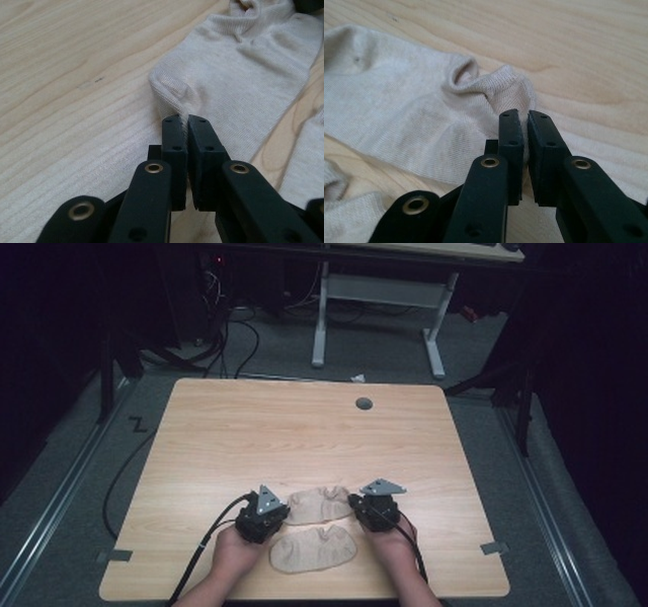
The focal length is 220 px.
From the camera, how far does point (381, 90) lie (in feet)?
0.430

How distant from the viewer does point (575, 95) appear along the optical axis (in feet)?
0.431

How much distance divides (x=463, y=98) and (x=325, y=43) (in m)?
0.091

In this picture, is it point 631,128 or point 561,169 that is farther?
point 631,128

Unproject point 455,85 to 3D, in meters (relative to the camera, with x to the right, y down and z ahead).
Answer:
(-0.015, -0.019, 0.116)

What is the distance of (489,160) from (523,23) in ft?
0.451

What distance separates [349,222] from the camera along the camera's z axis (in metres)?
0.082

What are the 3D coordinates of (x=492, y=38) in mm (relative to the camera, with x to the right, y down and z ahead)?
(5, -62, 166)

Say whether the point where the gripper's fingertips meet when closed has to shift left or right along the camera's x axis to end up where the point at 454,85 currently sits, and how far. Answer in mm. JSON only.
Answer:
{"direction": "left", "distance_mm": 35}

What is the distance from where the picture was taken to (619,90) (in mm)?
130

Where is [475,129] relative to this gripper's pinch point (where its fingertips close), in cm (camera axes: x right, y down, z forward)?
(-2.3, -0.3, -0.8)

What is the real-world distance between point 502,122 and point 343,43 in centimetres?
12.0

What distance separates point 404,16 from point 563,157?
18.1cm

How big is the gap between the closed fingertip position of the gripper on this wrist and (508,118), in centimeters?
2.1

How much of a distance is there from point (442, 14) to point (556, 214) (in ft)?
0.579

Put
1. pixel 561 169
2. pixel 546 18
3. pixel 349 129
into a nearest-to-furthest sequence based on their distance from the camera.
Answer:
pixel 561 169, pixel 349 129, pixel 546 18

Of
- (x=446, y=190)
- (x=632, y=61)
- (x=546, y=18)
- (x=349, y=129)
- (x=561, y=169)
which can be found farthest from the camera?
(x=546, y=18)

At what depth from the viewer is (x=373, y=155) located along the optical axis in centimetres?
10.5

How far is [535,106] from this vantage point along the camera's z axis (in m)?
0.113

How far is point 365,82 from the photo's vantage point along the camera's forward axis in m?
0.136

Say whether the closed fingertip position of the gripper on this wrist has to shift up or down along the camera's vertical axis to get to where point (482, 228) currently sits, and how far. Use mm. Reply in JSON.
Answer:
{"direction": "down", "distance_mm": 17}

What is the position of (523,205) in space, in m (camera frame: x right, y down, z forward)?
(0.018, 0.040, 0.102)

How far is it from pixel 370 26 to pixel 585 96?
0.576 feet

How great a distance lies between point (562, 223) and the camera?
69mm

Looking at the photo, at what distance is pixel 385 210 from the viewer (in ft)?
0.281

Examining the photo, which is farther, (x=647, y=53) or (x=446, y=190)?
(x=647, y=53)

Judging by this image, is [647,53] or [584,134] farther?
[647,53]
